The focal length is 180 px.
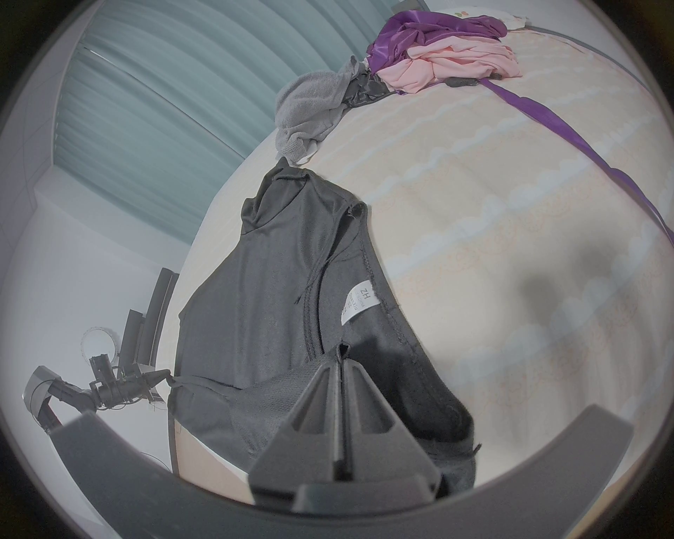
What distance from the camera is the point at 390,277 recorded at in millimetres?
123

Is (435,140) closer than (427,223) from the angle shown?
No

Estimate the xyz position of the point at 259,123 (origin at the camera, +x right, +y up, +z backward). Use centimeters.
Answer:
(-59.0, 112.3, -110.6)

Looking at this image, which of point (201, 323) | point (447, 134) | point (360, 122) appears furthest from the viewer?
point (201, 323)

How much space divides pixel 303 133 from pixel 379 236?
27.4cm

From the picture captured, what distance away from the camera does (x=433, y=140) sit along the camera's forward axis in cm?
14.6

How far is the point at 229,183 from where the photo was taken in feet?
3.116

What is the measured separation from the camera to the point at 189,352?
31.5 cm

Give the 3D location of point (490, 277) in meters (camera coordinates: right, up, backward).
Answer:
(0.087, -0.005, -0.083)

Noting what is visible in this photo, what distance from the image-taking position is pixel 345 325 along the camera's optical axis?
0.123m

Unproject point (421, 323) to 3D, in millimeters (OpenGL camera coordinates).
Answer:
(50, -32, -98)

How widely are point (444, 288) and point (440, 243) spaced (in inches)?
1.23

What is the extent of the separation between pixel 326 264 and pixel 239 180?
840mm

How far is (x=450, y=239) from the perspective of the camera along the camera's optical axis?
0.106m

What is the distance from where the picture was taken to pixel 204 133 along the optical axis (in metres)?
1.062

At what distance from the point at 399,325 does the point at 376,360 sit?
2.6cm

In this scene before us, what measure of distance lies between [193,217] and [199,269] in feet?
6.042

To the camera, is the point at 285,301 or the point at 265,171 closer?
the point at 285,301

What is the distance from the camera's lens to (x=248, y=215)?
301 millimetres

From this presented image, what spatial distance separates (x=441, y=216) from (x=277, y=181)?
0.244m

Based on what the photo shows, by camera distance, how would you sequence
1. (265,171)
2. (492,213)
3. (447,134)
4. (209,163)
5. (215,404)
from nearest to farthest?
1. (492,213)
2. (447,134)
3. (215,404)
4. (265,171)
5. (209,163)

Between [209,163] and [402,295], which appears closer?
[402,295]

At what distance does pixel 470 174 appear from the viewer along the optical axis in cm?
11.1
